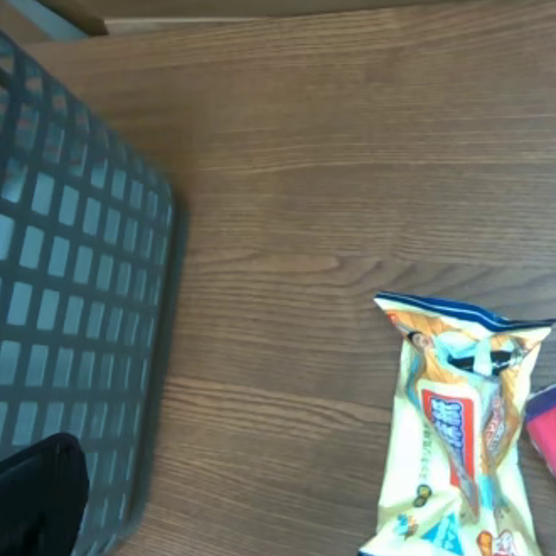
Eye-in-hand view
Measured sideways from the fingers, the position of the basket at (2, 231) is 8.3in left.
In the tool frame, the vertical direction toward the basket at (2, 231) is down.
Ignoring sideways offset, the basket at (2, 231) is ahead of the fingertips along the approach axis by 8.9in.
